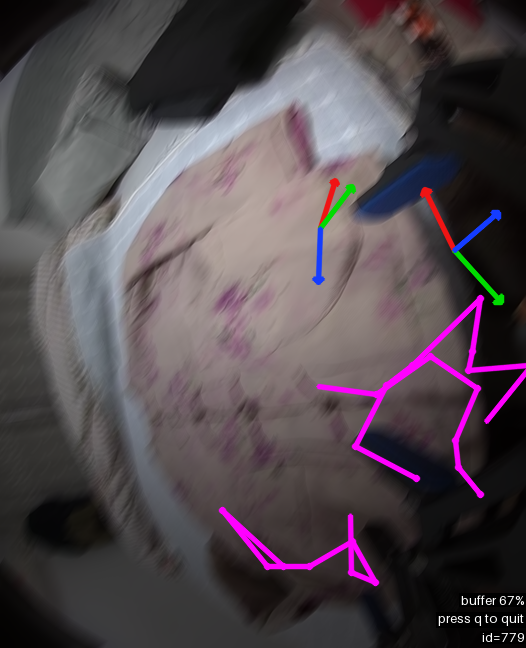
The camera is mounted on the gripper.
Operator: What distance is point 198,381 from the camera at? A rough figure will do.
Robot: 35 cm
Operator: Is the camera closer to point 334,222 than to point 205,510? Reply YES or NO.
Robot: YES
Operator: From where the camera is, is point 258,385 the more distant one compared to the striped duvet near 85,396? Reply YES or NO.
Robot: NO
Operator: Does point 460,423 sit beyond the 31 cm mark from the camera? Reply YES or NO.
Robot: NO
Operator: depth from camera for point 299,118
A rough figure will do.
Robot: 23 cm
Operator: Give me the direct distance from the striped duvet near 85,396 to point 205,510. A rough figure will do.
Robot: 64 cm
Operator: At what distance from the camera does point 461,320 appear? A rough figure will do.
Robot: 17 cm
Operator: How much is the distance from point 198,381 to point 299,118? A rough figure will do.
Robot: 39 cm
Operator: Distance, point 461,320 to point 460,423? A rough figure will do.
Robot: 9 cm
